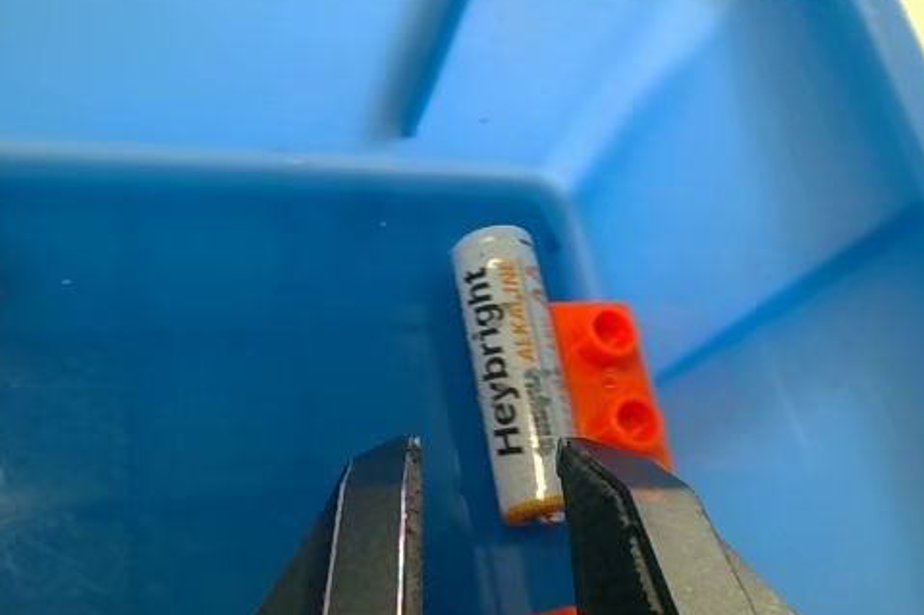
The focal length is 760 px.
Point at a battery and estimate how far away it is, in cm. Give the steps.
Position in the image: (516, 361)
Endpoints: (490, 226), (547, 521)
Apparent size = √((547 − 490)² + (521 − 226)²) = 300 px
Real size ≈ 5.3 cm
Distance = focal length × real size / apparent size = 760 × 5.3 / 300 = 13.4 cm
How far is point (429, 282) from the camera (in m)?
0.140
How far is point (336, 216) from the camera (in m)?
0.139
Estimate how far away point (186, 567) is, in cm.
10.9
